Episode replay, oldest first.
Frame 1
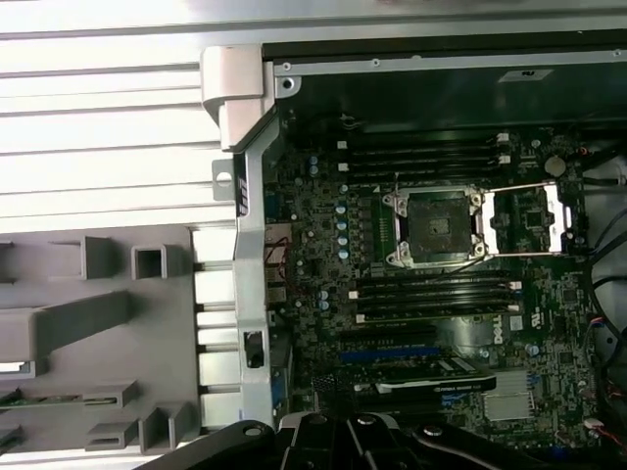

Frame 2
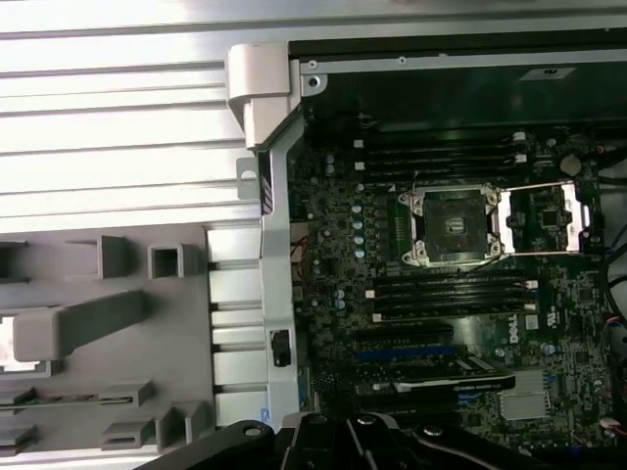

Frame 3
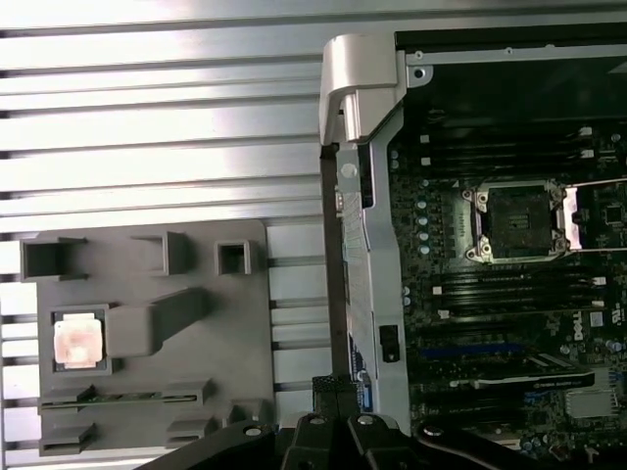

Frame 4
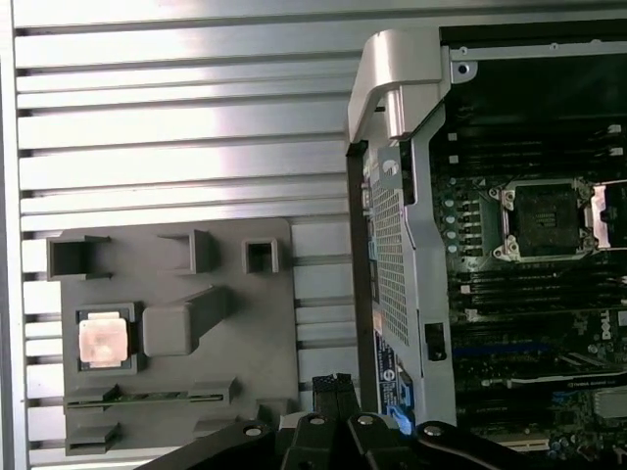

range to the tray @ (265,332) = 365 millimeters
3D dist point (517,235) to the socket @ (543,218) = 30 millimeters
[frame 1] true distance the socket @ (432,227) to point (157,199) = 266 millimeters
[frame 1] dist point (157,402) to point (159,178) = 216 millimeters
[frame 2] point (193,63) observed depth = 384 millimeters
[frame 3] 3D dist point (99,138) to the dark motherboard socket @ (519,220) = 408 millimeters
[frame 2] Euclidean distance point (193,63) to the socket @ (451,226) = 297 millimeters
